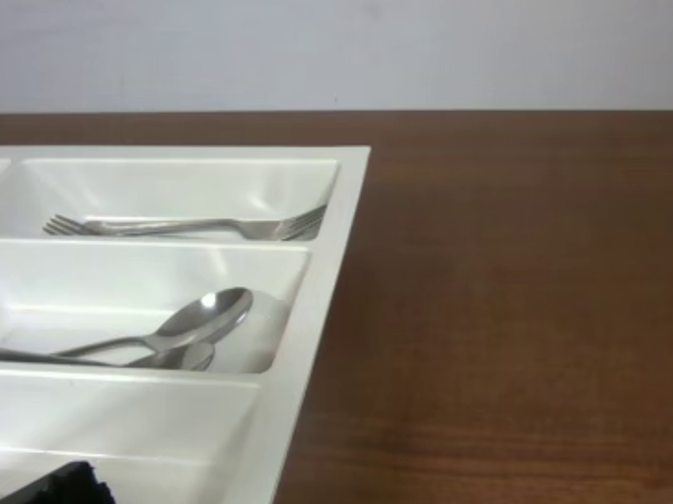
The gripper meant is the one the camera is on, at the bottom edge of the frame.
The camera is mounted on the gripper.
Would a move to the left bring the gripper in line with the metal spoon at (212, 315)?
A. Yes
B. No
A
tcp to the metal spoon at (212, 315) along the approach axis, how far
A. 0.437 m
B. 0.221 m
B
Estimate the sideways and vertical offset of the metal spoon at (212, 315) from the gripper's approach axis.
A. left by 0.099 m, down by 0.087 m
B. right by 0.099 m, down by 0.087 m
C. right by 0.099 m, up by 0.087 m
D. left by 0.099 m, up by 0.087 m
A
